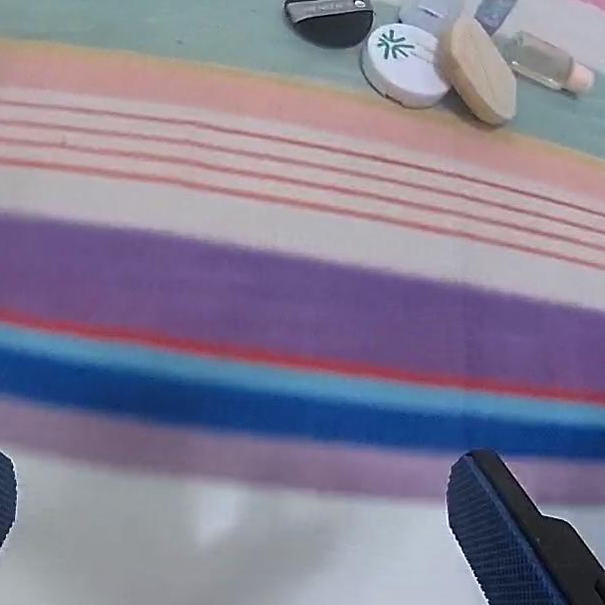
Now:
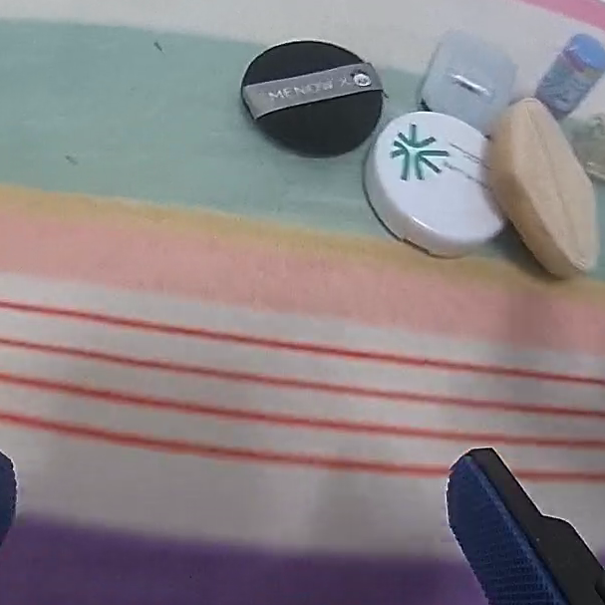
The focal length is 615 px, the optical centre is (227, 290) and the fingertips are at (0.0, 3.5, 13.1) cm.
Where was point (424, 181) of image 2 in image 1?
[398, 61]
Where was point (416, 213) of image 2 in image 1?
[392, 79]
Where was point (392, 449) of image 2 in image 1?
[379, 207]
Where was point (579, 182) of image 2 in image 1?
[500, 68]
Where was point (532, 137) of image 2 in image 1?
[465, 36]
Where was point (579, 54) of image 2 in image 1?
out of view
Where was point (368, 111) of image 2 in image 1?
[363, 22]
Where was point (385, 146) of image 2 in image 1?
[373, 40]
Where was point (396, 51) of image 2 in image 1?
out of view
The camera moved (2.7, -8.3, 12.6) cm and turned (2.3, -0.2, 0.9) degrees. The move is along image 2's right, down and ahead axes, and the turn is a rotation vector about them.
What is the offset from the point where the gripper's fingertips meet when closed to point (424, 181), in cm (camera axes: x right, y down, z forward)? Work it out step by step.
Match in image 1: (398, 61)
Lens distortion: too large to triangulate
Depth by eye ≈ 20.7 cm
Right of the camera ≈ 6.9 cm
Down from the camera ≈ -3.9 cm
From the fingertips = (right, down, depth) - fingertips = (6.9, -3.9, 20.7) - (0.0, 3.5, 13.1) = (6.9, -7.4, 7.6) cm
Would the fingertips close on that exact spot? no
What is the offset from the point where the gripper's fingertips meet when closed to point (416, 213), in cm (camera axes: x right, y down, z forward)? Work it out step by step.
Match in image 1: (392, 79)
Lens distortion: too large to triangulate
Depth by eye ≈ 20.3 cm
Right of the camera ≈ 6.5 cm
Down from the camera ≈ -2.6 cm
From the fingertips = (right, down, depth) - fingertips = (6.5, -2.6, 20.3) - (0.0, 3.5, 13.1) = (6.5, -6.1, 7.2) cm
Would the fingertips close on that exact spot? no
